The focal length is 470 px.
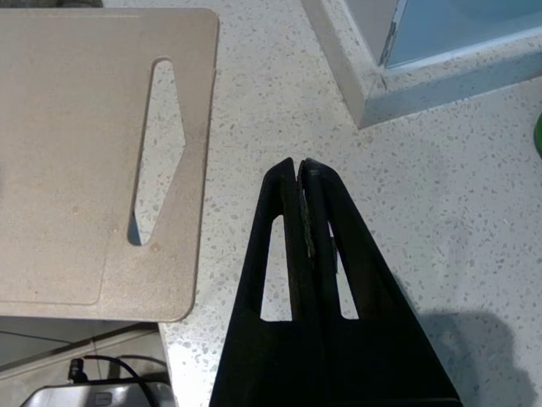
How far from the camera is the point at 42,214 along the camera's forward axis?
35.3 cm

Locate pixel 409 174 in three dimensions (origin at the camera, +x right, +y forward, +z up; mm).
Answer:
(105, 361, 23)

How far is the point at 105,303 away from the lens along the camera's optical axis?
33.0cm

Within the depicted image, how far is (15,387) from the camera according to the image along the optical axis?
42.09 inches

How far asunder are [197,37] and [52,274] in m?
0.227

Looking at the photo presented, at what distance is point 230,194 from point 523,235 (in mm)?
216

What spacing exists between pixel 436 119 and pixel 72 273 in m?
0.302

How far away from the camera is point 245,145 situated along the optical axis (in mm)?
371

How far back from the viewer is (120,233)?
1.141 feet

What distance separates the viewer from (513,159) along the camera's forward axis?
0.367 m

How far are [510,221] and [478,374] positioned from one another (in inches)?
4.41

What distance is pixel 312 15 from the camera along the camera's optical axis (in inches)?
15.51

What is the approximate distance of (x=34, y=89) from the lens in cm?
38.9

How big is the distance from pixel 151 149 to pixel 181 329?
0.461 feet

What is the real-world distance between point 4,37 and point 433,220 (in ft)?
1.292

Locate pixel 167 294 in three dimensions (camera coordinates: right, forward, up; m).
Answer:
(-0.073, 0.331, -0.064)

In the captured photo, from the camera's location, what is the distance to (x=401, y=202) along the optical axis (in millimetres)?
354

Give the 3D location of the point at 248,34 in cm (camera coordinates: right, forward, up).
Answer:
(-2.0, 40.5, 14.7)
